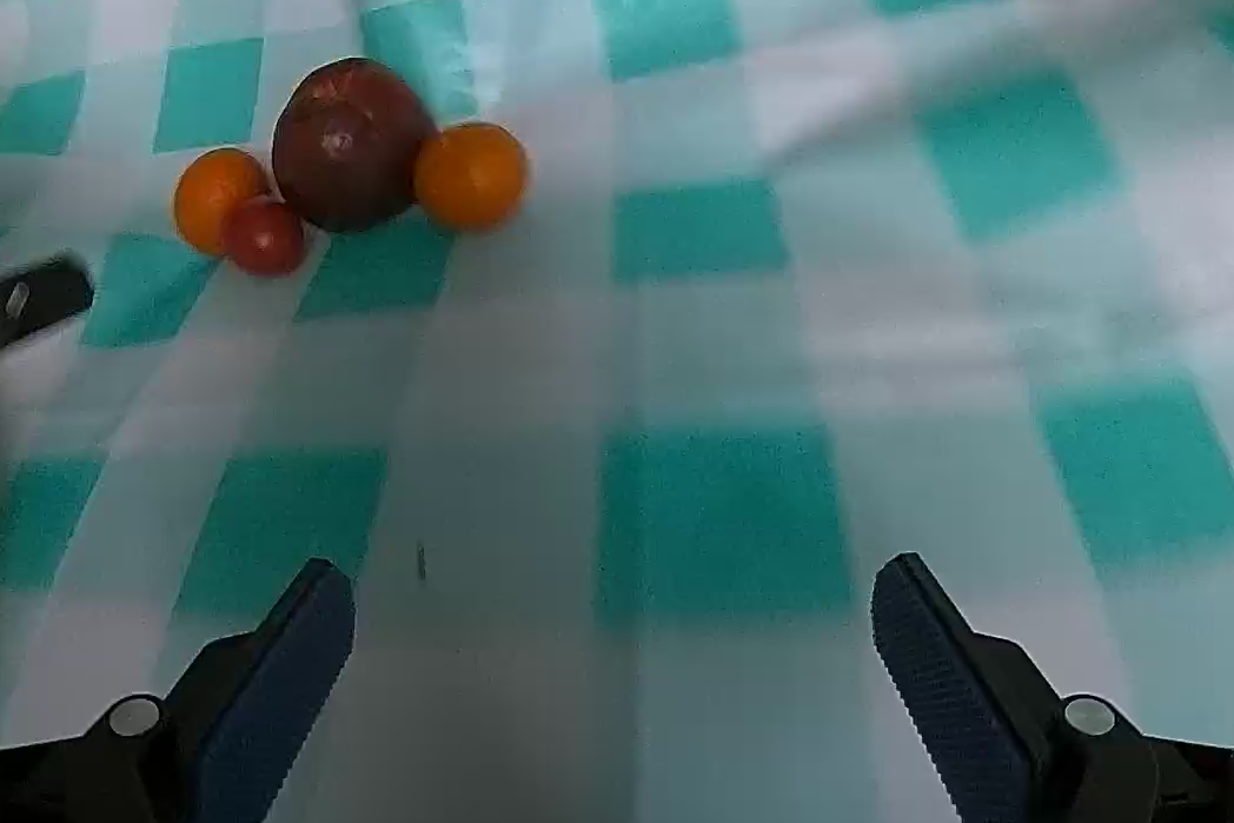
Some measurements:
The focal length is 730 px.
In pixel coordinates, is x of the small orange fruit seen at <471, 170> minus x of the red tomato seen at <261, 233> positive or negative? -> positive
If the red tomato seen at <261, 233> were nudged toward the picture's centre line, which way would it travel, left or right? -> right
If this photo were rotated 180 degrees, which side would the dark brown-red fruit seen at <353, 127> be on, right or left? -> right
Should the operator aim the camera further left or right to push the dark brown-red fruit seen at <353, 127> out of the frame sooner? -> right
